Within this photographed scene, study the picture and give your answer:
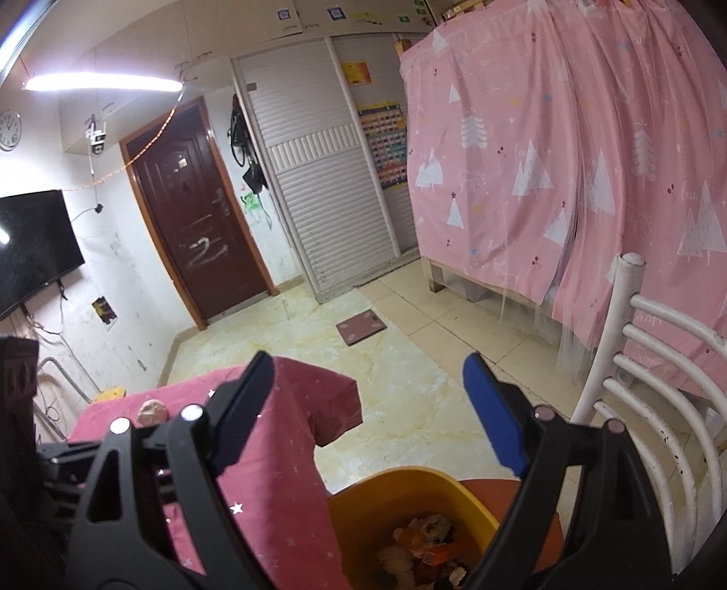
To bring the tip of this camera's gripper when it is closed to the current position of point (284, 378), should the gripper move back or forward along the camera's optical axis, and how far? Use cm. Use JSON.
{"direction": "forward", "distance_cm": 23.3}

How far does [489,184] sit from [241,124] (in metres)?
1.615

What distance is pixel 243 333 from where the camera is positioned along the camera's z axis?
2.112 metres

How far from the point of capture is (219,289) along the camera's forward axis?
242.1 centimetres

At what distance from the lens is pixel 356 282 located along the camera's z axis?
2.222m

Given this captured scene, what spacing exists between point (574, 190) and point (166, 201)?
2.874 m

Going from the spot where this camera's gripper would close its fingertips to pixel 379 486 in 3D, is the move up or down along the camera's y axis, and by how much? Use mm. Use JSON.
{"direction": "down", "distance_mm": 216}

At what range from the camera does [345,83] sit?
1.675m

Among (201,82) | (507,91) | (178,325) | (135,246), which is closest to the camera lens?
(507,91)

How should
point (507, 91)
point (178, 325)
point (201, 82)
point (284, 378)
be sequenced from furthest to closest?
1. point (178, 325)
2. point (201, 82)
3. point (507, 91)
4. point (284, 378)

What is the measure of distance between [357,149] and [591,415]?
205.8 cm

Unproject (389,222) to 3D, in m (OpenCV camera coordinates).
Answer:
(0.167, -0.508, 2.166)

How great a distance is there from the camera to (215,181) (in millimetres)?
2112

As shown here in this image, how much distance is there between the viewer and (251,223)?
91.72 inches

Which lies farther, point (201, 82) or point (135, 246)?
point (135, 246)

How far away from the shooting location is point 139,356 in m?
1.537

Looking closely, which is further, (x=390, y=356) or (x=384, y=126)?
(x=384, y=126)

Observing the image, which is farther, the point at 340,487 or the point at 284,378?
the point at 340,487

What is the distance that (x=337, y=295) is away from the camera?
7.230 ft

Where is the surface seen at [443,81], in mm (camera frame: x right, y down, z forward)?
(365, -1001, 1063)

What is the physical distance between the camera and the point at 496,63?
780 mm

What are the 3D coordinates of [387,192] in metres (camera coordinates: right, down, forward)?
(0.153, -0.744, 2.128)

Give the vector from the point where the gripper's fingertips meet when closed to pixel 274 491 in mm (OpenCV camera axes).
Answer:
(-89, 155, 70)

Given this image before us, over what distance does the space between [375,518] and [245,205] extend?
2.477 metres

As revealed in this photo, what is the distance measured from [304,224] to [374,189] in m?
0.600

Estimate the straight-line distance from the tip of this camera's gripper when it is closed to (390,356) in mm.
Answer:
1341

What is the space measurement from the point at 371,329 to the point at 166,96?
2.352 metres
